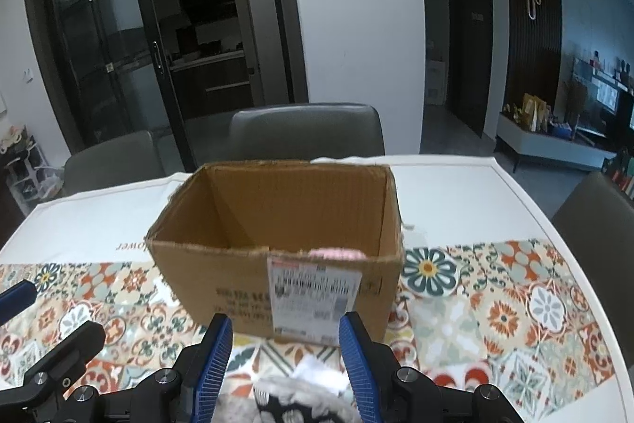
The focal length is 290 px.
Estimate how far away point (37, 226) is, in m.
0.628
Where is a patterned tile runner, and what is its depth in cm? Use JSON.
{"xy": [504, 313], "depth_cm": 29.0}
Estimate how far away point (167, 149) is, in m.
1.602
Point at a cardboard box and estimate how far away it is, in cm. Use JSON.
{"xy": [242, 226], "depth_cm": 39.5}
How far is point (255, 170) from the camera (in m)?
0.330
